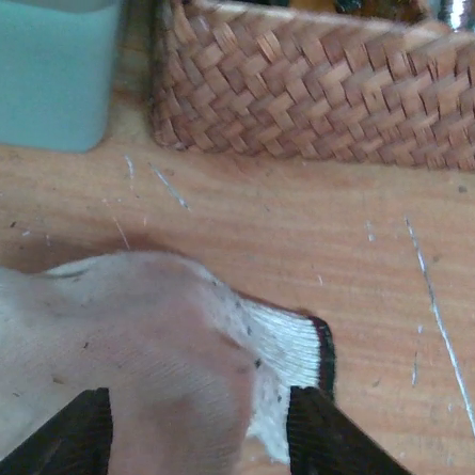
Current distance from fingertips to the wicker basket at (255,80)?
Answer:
14.3 cm
